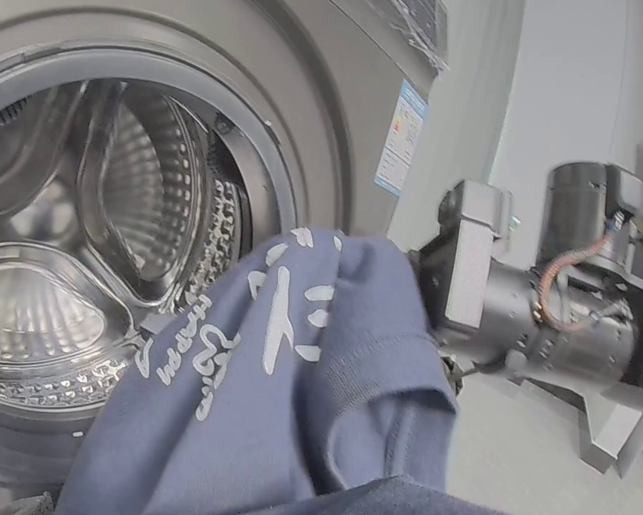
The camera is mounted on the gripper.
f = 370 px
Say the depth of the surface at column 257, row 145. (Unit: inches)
About 10.4 in
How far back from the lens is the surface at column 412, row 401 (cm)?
About 15.5 cm
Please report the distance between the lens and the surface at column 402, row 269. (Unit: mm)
About 176 mm
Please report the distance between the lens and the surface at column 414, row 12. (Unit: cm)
About 34.3 cm
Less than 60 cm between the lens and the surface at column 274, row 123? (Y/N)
Y
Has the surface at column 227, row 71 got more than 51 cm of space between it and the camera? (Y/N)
N
